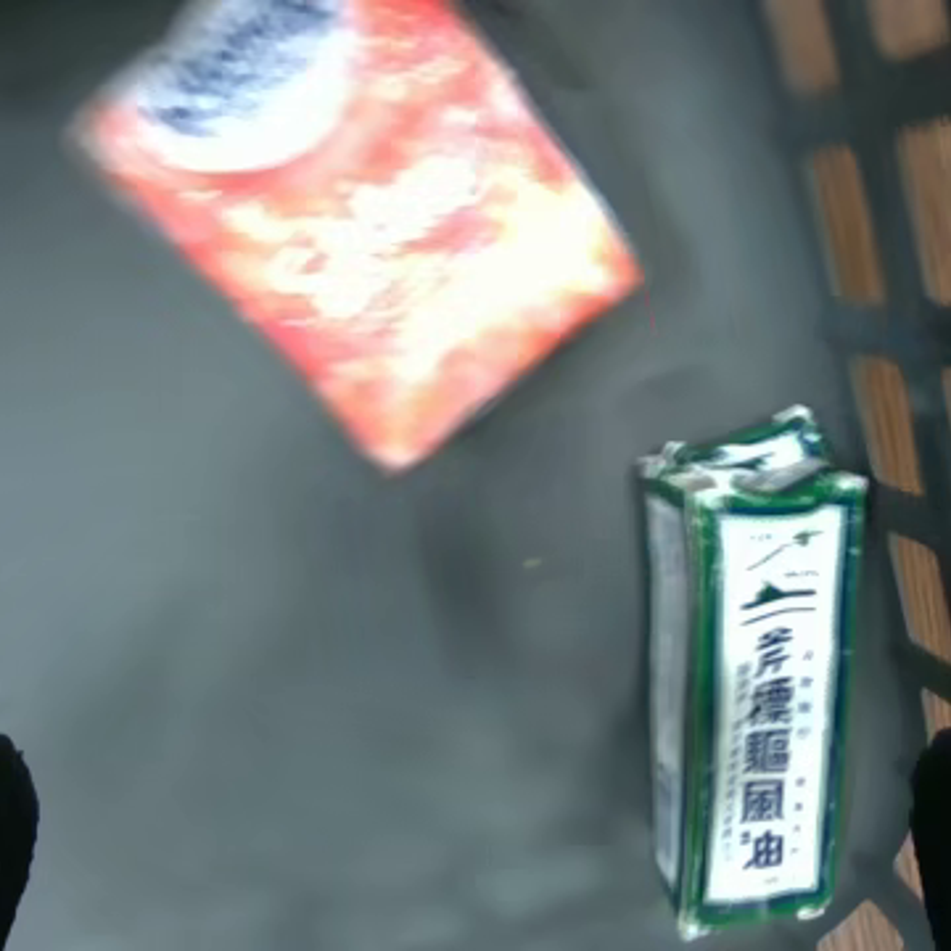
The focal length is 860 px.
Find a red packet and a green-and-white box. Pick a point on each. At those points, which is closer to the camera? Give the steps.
Red packet: at (357, 215), depth ≈ 13.1 cm
Green-and-white box: at (754, 672), depth ≈ 15.7 cm
Compare the depths: 13.1 < 15.7
Closer to the camera: red packet
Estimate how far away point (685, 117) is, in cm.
15.0
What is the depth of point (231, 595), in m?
0.173
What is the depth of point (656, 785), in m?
0.189
